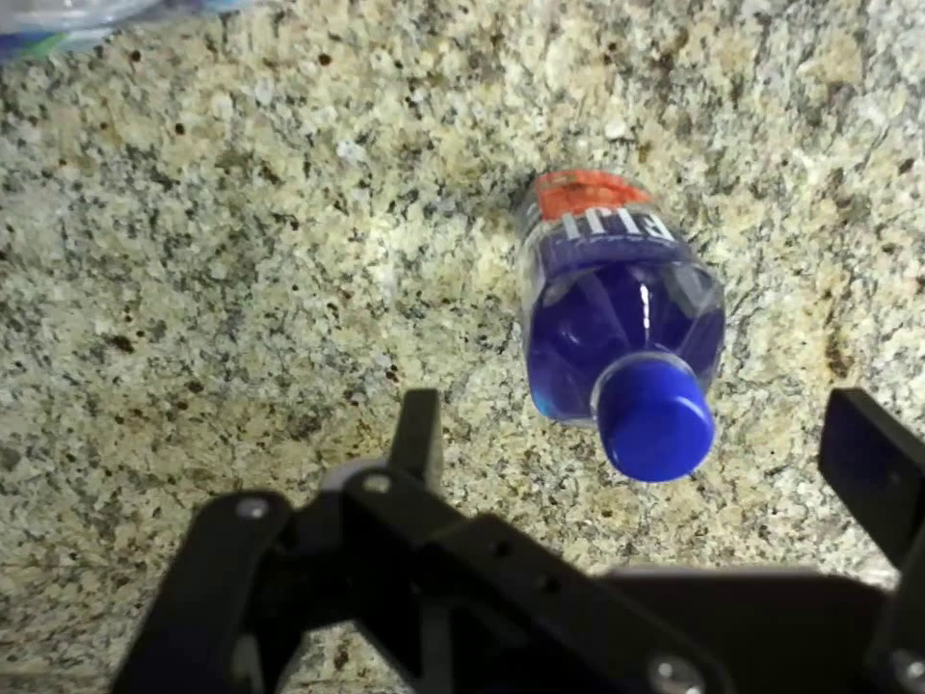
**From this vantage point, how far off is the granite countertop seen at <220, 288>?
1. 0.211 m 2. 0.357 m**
2

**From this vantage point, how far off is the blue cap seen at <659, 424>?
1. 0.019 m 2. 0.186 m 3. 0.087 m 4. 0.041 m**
2

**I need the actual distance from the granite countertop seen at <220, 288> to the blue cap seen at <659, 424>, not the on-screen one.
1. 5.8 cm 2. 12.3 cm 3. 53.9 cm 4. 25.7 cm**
4

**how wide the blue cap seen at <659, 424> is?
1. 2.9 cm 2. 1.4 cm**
1

